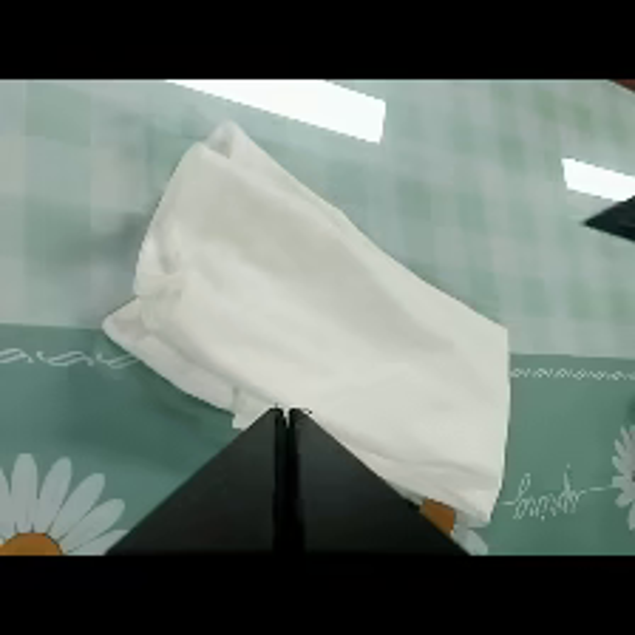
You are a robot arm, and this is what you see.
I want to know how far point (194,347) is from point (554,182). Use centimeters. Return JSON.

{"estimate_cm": 49.0}

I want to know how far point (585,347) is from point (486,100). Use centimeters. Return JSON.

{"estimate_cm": 27.3}

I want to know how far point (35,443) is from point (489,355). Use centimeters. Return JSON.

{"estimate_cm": 36.3}

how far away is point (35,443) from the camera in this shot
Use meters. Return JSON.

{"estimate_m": 0.373}

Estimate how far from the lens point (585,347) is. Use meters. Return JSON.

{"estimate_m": 0.700}

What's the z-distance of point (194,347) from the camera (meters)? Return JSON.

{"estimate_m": 0.434}

